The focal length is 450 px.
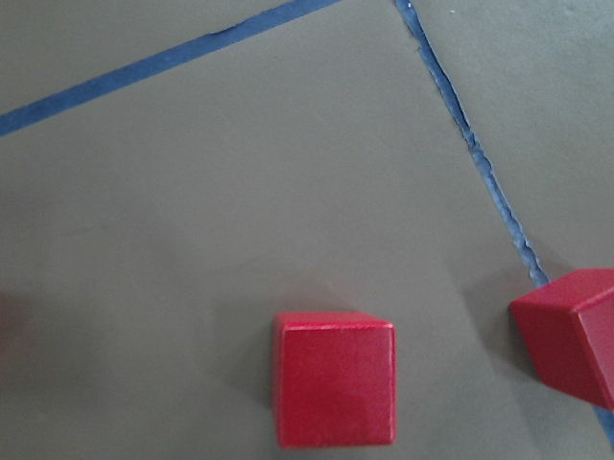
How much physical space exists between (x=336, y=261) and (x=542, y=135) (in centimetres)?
14.6

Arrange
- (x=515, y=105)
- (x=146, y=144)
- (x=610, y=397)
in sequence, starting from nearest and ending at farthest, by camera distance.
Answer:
(x=610, y=397) → (x=146, y=144) → (x=515, y=105)

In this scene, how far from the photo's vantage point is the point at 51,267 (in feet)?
0.720

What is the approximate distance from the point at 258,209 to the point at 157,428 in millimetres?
120

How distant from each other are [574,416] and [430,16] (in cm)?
24.4

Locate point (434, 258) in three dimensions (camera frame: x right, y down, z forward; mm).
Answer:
(70, 14, 248)

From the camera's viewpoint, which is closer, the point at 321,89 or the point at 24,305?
the point at 24,305

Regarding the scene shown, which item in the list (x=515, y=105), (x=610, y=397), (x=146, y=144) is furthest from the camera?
(x=515, y=105)

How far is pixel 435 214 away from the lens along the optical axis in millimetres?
251

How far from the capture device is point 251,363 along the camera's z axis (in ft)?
0.751

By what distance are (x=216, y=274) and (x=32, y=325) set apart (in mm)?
91

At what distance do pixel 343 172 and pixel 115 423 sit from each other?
0.564ft

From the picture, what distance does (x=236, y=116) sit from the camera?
0.240m

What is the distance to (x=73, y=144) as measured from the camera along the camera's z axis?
22.6 centimetres

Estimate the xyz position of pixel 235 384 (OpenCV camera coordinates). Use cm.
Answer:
(-3.7, 7.7, 22.7)

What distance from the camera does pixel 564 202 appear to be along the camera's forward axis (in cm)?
26.3

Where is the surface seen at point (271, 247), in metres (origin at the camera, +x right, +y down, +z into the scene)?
(-0.019, 0.008, 0.236)

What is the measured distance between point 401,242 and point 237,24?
15.0 centimetres

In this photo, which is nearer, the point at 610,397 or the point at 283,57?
the point at 610,397

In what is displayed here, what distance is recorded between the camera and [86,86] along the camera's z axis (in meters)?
0.230

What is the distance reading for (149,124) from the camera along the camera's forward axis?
0.233m

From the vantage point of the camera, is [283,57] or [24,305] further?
[283,57]

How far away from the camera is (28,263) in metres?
0.218
